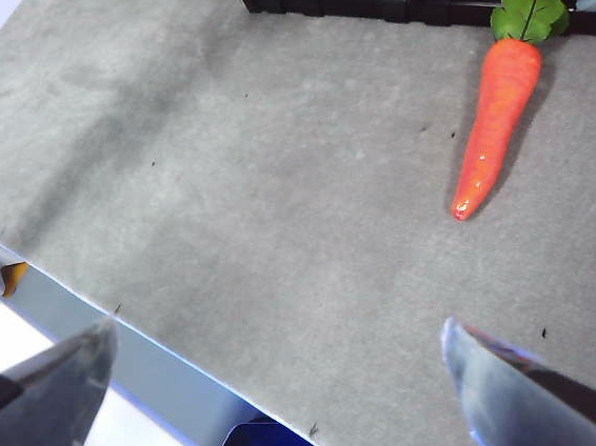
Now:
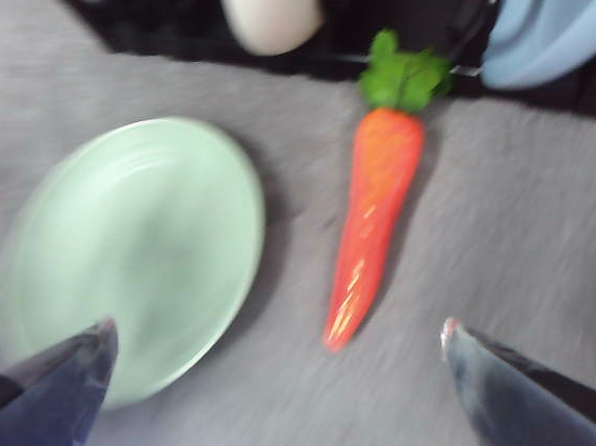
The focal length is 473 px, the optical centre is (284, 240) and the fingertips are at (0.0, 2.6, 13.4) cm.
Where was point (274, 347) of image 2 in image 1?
[404, 224]
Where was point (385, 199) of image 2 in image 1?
[509, 107]
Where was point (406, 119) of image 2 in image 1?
[529, 47]
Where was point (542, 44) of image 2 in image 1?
out of view
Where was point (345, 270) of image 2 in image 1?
[471, 163]
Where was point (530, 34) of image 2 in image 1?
out of view
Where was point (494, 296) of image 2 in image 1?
[595, 187]
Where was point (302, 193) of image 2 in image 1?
[430, 112]
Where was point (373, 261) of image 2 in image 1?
[494, 157]
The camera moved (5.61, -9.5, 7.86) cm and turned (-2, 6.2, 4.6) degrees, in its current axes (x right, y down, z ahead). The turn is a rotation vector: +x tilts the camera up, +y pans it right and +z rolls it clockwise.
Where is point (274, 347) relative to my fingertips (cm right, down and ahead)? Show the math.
Same point in image 1: (404, 224)
Lens distortion: small
Without the rotation = (404, 224) rotated by (2, -6.2, -4.6) degrees = (349, 201)
Shift in y = 201 - 347 = -146 px
Pixels from centre = 201 - 240 = -39 px
Depth = (focal length × move down - pixels from centre × move ahead) / shift = (473 × (-9.5) - (-39) × 7.86) / (-146) = (-4493.5 - (-306.54)) / (-146) = -4186.96 / (-146) = 28.7 cm
Right of the camera = (x - centre x) × depth / focal length = (274 - 284) × 28.7 / 473 = -0.6 cm
Down from the camera = (y - centre y) × depth / focal length = (347 - 240) × 28.7 / 473 = 6.5 cm
Offset = (right, down, depth) - fingertips = (-0.6, 6.5, 28.7) - (0.0, 2.6, 13.4) = (-0.6, 3.9, 15.3) cm
Between the fingers? no
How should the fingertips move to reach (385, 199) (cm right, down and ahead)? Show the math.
Same point in image 1: (509, 107)
Lens distortion: small
Without the rotation = (509, 107) rotated by (2, -6.2, -4.6) degrees = (440, 80)
Shift in y = 80 - 199 = -119 px
Pixels from centre = 80 - 240 = -160 px
Depth = (focal length × move down - pixels from centre × move ahead) / shift = (473 × (-9.5) - (-160) × 7.86) / (-119) = (-4493.5 - (-1257.6)) / (-119) = -3235.9 / (-119) = 27.2 cm
Right of the camera = (x - centre x) × depth / focal length = (385 - 284) × 27.2 / 473 = 5.8 cm
Down from the camera = (y - centre y) × depth / focal length = (199 - 240) × 27.2 / 473 = -2.4 cm
Offset = (right, down, depth) - fingertips = (5.8, -2.4, 27.2) - (0.0, 2.6, 13.4) = (5.8, -5.0, 13.8) cm
Between the fingers? no
